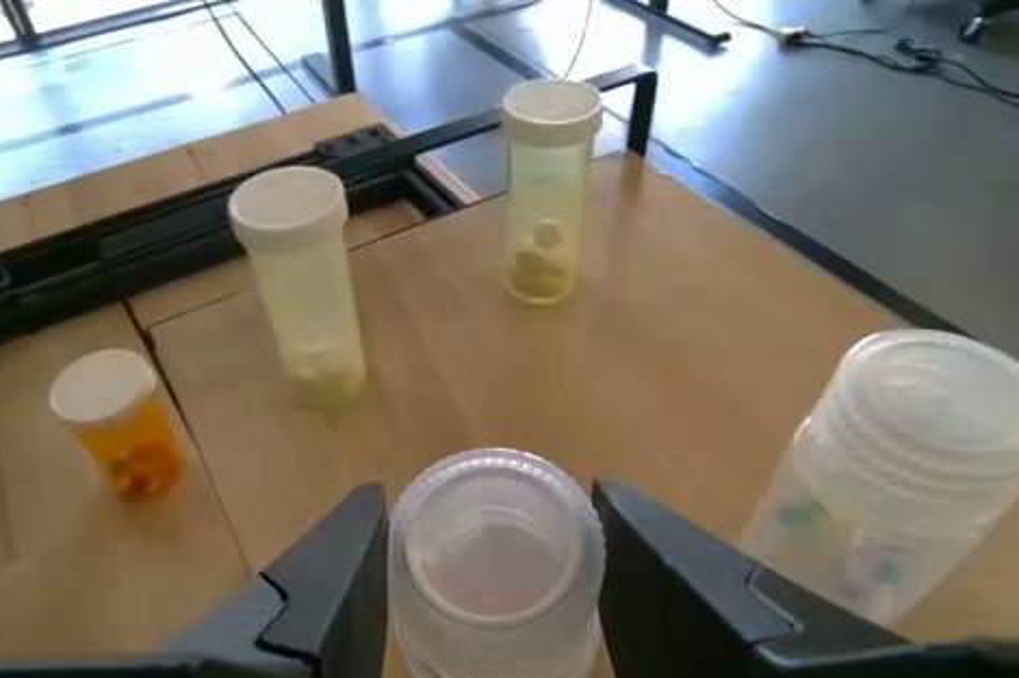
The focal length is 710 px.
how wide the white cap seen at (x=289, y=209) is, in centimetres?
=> 2.6 cm
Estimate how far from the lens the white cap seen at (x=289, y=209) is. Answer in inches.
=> 6.3 in
